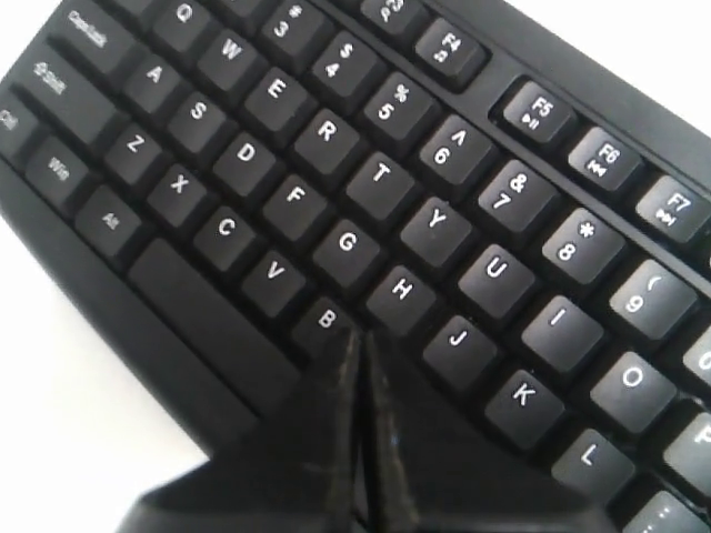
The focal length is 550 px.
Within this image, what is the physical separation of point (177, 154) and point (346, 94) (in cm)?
5.3

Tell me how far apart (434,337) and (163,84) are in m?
0.105

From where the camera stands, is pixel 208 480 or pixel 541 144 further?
pixel 541 144

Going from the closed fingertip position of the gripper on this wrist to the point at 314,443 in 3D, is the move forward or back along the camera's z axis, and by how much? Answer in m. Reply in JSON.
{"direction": "back", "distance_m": 0.050}

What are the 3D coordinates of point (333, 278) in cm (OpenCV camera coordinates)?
(-0.6, 0.9, 14.3)

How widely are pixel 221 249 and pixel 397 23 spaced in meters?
0.077

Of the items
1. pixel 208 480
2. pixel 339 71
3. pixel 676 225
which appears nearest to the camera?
pixel 208 480

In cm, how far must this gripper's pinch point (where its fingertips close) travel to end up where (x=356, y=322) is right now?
2.5

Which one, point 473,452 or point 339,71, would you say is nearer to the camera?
point 473,452

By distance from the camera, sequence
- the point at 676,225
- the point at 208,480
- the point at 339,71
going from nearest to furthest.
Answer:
1. the point at 208,480
2. the point at 676,225
3. the point at 339,71

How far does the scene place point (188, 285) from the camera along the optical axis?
15.3 centimetres

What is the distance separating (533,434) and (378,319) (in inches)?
1.77

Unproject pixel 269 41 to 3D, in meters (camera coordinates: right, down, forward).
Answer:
(-0.024, -0.056, 0.153)

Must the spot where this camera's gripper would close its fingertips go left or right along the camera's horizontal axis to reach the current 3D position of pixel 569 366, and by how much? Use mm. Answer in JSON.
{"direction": "right", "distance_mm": 48}

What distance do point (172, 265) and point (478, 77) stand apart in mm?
97

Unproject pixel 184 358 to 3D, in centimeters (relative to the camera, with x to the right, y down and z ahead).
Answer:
(-4.8, 3.2, 15.5)

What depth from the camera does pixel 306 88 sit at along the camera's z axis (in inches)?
5.98

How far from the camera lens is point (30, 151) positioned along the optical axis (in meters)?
0.169

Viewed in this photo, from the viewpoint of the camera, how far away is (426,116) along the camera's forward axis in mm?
142

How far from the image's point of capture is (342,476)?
6.1 centimetres

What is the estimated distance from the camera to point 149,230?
0.515ft

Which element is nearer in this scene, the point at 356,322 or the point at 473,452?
the point at 473,452

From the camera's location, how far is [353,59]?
0.147 metres

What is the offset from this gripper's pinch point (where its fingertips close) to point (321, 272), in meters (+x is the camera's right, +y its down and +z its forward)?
(-0.010, -0.026, 0.024)

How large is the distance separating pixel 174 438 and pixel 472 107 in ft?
0.426

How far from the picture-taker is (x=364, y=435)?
0.104 m

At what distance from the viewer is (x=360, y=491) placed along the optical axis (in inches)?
5.43
